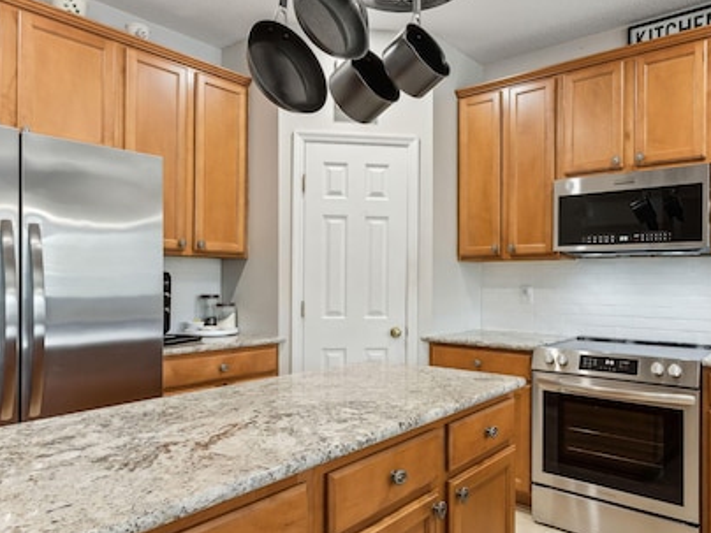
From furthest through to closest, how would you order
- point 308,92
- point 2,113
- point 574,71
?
point 574,71, point 2,113, point 308,92

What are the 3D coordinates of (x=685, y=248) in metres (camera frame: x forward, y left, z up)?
(2.54, -1.65, 0.09)

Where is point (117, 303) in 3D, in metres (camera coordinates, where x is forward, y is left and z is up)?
(2.36, 0.96, -0.15)

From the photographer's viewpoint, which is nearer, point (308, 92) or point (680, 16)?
point (308, 92)

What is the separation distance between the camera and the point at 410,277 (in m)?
3.34

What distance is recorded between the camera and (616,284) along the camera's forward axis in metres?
3.12

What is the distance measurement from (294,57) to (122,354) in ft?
4.95

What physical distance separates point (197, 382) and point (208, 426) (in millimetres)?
1634

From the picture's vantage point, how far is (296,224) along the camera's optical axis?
10.7ft

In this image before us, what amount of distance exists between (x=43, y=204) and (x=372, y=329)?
5.89 feet

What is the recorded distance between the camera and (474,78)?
3.78 metres

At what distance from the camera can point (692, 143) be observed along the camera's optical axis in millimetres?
2563

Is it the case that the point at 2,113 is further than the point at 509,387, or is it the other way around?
the point at 2,113

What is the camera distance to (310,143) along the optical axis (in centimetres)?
329

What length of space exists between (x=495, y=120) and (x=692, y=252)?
56.3 inches

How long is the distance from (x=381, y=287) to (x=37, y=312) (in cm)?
177

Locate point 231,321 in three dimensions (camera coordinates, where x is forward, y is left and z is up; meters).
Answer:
(3.38, 0.73, -0.33)

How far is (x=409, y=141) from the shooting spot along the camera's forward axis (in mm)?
3322

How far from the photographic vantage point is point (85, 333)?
7.45 ft

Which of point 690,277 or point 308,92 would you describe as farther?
point 690,277

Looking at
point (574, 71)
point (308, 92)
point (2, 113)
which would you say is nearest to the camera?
point (308, 92)

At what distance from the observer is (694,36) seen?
255cm

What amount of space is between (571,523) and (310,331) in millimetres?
1752
